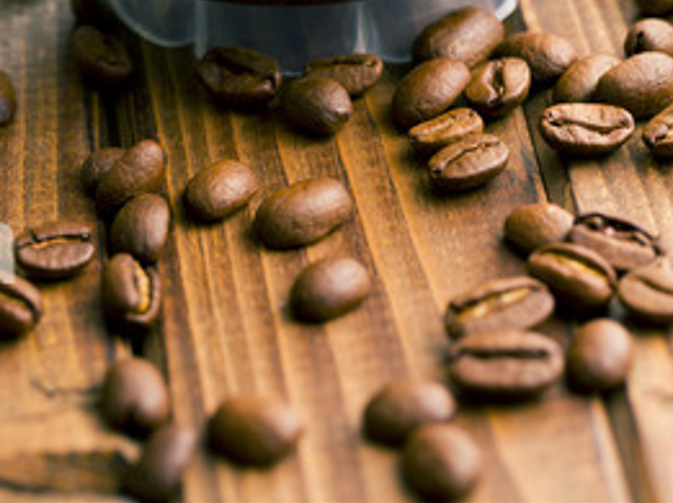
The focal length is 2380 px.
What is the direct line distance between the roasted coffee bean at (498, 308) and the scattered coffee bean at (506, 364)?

Looks like 0.4 in.

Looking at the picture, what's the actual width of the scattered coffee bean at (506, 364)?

0.3 in or so.

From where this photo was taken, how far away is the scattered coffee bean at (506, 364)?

That's 9.5 in.

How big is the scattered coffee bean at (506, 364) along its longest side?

I'd say 0.5 in.

